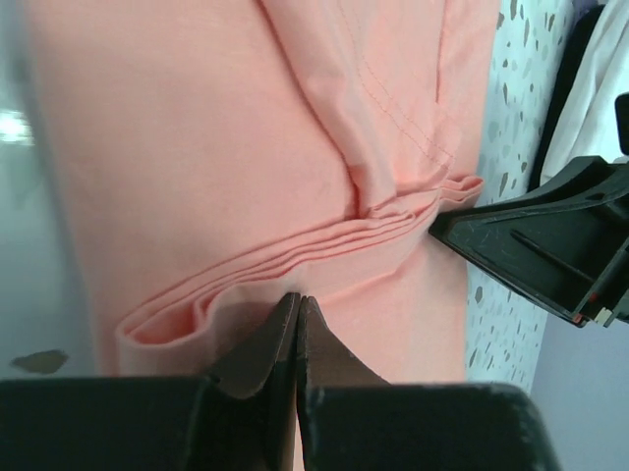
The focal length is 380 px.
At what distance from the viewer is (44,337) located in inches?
3.71

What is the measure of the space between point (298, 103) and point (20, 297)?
9.8 cm

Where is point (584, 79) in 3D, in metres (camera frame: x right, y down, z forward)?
(0.256, -0.154, 0.368)

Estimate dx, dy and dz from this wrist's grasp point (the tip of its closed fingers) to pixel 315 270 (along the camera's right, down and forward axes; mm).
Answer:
(6, -12, 3)

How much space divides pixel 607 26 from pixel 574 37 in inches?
1.72

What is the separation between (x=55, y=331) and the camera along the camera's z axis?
0.096m

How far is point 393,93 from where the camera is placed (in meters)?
0.167

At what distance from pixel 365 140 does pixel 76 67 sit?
0.097 metres

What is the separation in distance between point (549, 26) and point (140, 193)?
410 millimetres

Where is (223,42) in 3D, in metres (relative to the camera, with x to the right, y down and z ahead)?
(-0.028, -0.056, 0.108)

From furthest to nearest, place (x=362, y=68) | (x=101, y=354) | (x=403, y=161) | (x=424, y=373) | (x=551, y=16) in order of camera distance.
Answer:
(x=551, y=16), (x=424, y=373), (x=403, y=161), (x=362, y=68), (x=101, y=354)

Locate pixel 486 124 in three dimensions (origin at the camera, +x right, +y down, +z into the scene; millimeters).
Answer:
(122, -85, 281)

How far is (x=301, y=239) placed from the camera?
0.482 feet

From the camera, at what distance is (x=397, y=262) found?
0.200 metres

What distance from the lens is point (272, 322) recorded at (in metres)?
0.110

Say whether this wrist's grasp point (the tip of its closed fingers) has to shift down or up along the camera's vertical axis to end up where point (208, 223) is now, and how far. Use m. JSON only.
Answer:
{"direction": "up", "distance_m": 0.029}

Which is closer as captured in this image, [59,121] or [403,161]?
[59,121]

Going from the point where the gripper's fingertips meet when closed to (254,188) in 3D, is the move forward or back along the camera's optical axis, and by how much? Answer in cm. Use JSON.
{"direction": "back", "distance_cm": 2.2}

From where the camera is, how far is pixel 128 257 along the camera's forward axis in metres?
0.102

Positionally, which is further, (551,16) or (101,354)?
(551,16)

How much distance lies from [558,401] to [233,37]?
0.825m

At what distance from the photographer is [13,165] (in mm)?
83

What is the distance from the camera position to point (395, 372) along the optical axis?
0.218 m

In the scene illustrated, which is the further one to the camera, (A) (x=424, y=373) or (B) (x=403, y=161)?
(A) (x=424, y=373)

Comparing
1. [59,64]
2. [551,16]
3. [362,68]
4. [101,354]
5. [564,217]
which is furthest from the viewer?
[551,16]

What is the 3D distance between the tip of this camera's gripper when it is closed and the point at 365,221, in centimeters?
4.7

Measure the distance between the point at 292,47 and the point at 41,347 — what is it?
109mm
